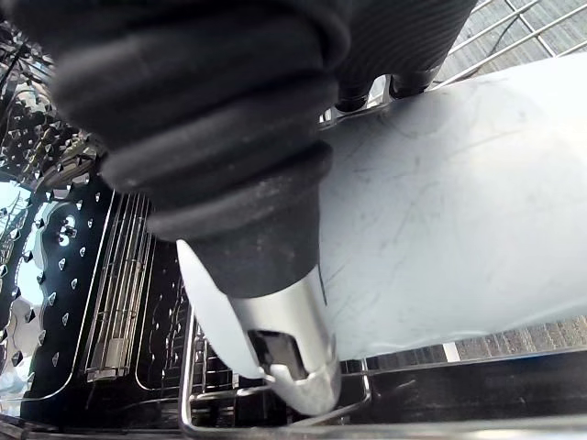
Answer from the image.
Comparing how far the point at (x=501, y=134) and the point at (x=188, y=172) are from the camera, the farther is the point at (x=501, y=134).
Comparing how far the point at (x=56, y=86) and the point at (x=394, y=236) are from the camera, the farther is the point at (x=394, y=236).
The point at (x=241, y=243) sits 5.8 cm from the camera.
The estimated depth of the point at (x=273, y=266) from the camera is 6.1 cm.
